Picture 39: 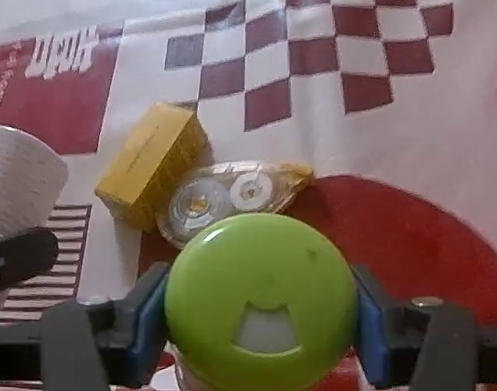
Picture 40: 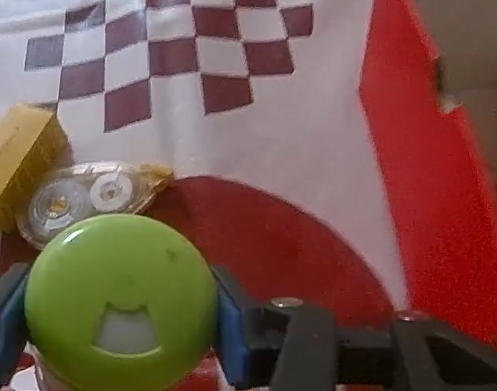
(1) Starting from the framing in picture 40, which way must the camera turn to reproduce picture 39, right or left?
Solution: left
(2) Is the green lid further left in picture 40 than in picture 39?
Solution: yes
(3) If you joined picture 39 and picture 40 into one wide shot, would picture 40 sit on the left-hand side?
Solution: no
